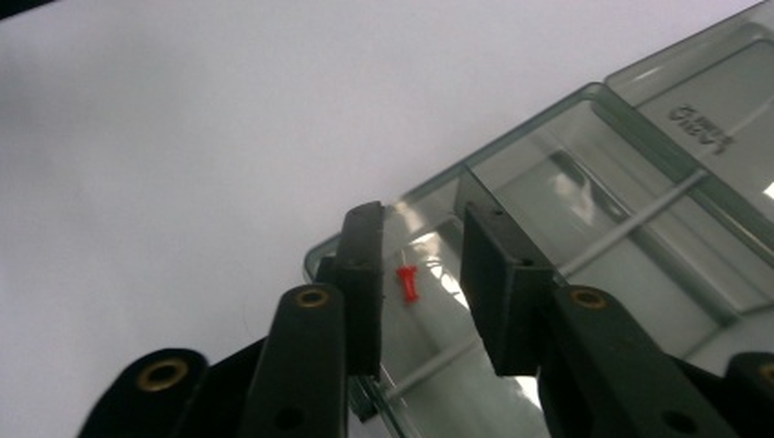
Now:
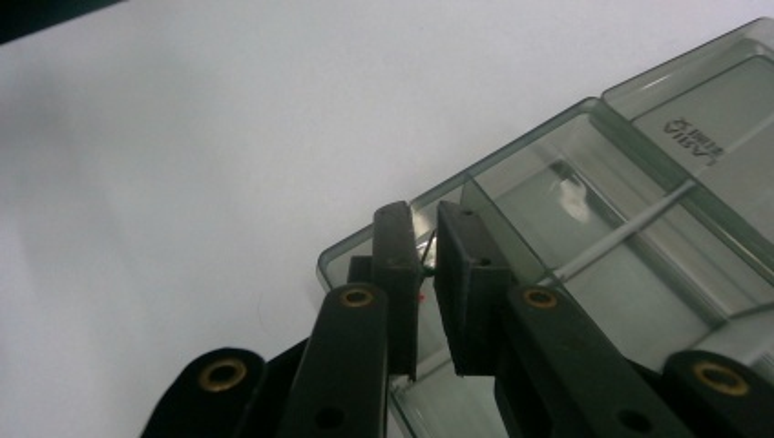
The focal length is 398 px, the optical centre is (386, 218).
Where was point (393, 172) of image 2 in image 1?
[385, 164]
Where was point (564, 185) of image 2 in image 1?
[565, 176]
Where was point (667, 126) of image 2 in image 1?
[672, 113]
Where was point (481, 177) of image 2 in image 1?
[478, 169]
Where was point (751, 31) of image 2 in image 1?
[754, 15]
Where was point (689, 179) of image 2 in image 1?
[699, 169]
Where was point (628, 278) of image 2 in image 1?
[633, 273]
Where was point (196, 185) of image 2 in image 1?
[176, 180]
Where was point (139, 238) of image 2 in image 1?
[116, 237]
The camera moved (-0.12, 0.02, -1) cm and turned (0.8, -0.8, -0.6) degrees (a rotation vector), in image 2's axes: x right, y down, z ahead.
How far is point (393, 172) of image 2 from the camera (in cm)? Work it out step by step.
Match in image 1: (385, 164)
Lens distortion: small
Without the rotation = (385, 164) rotated by (-0.8, 0.8, 0.6) degrees = (391, 170)
Shift in x = 391 - 393 = -2 px, too small to triangulate
Depth: about 19.8 cm
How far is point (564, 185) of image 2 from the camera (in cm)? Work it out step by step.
Match in image 1: (565, 176)
Lens distortion: small
Without the rotation = (565, 176) rotated by (-0.8, 0.8, 0.6) degrees = (572, 183)
Shift in x = 572 - 564 = 8 px, too small to triangulate
Depth: about 18.7 cm
